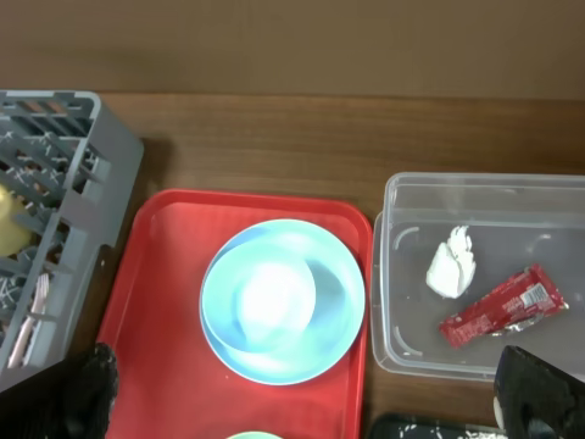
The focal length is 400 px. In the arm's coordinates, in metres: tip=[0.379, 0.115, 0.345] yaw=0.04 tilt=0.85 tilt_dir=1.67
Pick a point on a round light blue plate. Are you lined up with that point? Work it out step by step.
Round light blue plate: at (291, 365)
Where the gripper would land if lowered vertically: (329, 388)
Gap right in the picture ≈ -0.039 m
Gap up in the picture ≈ 0.024 m
Picture right, in the arm's axes = (cos(yaw), sin(yaw)) = (cos(0.04), sin(0.04)) = (0.999, 0.040)
Picture up, in the arm's axes = (-sin(yaw), cos(yaw)) = (-0.040, 0.999)
Move = gap right × picture right + gap up × picture up = -0.039 × (0.999, 0.040) + 0.024 × (-0.040, 0.999) = (-0.040, 0.022) m
Goal = tip + move = (0.379, 0.115) + (-0.040, 0.022) = (0.339, 0.137) m
Distance to move = √((-0.040)² + 0.022²) = 0.046 m
Lined up (within 0.02 m)? 0.046 ≥ 0.02, so no
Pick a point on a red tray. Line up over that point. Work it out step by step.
Red tray: at (185, 398)
Where the gripper would land if lowered vertically: (329, 388)
Gap right in the picture ≈ -0.155 m
Gap up in the picture ≈ -0.010 m
Picture right, in the arm's axes = (cos(yaw), sin(yaw)) = (cos(0.04), sin(0.04)) = (0.999, 0.040)
Picture up, in the arm's axes = (-sin(yaw), cos(yaw)) = (-0.040, 0.999)
Move = gap right × picture right + gap up × picture up = -0.155 × (0.999, 0.040) + (-0.010) × (-0.040, 0.999) = (-0.154, -0.016) m
Goal = tip + move = (0.379, 0.115) + (-0.154, -0.016) = (0.225, 0.099) m
Distance to move = √((-0.154)² + (-0.016)²) = 0.155 m
Lined up before moving (within 0.02 m)? 0.155 ≥ 0.02, so no
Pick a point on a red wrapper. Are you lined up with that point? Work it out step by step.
Red wrapper: at (527, 298)
Where the gripper would land if lowered vertically: (329, 388)
Gap right in the picture ≈ 0.212 m
Gap up in the picture ≈ 0.089 m
Picture right, in the arm's axes = (cos(yaw), sin(yaw)) = (cos(0.04), sin(0.04)) = (0.999, 0.040)
Picture up, in the arm's axes = (-sin(yaw), cos(yaw)) = (-0.040, 0.999)
Move = gap right × picture right + gap up × picture up = 0.212 × (0.999, 0.040) + 0.089 × (-0.040, 0.999) = (0.208, 0.097) m
Goal = tip + move = (0.379, 0.115) + (0.208, 0.097) = (0.587, 0.212) m
Distance to move = √(0.208² + 0.097²) = 0.230 m
Lined up (within 0.02 m)? 0.230 ≥ 0.02, so no
